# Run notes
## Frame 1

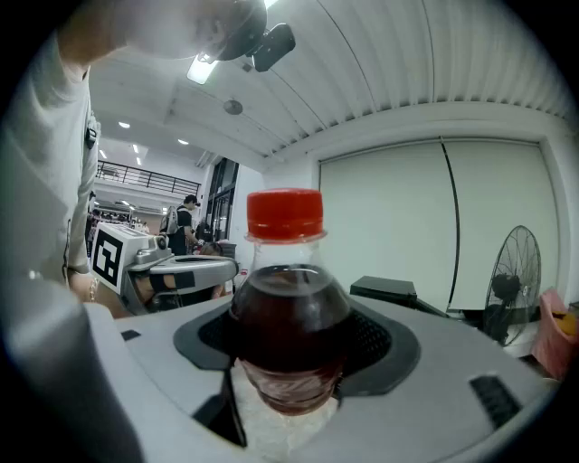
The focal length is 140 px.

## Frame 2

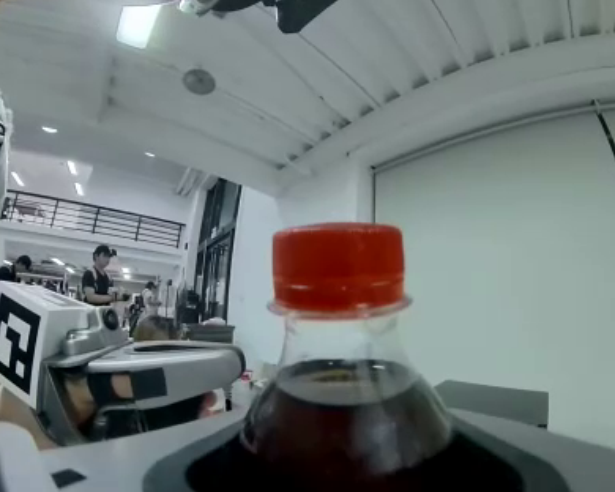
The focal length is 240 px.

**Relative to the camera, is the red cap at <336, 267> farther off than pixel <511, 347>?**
no

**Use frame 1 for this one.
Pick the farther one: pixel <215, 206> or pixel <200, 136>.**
pixel <215, 206>

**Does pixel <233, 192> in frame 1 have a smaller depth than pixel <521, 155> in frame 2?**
no

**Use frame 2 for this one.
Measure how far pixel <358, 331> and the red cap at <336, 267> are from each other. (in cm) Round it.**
2cm

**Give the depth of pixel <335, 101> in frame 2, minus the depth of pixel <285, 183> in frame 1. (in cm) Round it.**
-42cm

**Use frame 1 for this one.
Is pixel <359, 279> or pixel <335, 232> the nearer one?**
pixel <359, 279>

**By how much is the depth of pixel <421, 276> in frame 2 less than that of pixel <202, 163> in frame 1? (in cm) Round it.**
422cm

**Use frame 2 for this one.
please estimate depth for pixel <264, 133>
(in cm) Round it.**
221cm

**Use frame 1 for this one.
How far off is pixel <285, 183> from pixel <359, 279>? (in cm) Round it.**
185cm

